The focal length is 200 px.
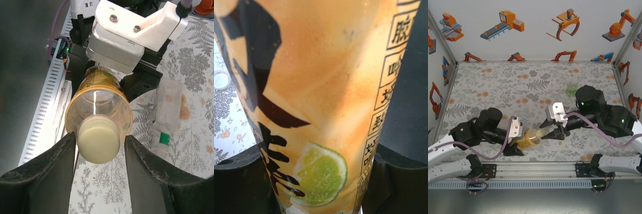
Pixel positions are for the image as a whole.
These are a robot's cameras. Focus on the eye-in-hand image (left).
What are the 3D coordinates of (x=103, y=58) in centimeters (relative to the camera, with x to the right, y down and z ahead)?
(-0.3, -3.9, 16.3)

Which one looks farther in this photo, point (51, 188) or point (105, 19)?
point (105, 19)

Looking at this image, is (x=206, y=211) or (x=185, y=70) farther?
(x=185, y=70)

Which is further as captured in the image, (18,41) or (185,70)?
(185,70)

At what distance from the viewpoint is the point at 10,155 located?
47.1 centimetres

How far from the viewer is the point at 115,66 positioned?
167 millimetres

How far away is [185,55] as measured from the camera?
0.650 metres

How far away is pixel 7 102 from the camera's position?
0.515 meters

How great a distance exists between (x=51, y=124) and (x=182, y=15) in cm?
43.3

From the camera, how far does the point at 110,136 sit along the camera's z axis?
14.1cm

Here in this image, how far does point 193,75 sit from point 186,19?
20.97 inches

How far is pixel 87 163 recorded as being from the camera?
49.0 centimetres

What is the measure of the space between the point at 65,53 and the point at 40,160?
53.5 centimetres

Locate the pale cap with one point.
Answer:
(97, 138)

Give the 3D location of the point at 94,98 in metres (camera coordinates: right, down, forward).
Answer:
(-0.010, -0.007, 0.171)

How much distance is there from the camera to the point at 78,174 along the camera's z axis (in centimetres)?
47.8

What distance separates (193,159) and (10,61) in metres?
0.559

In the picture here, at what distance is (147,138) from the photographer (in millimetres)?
534
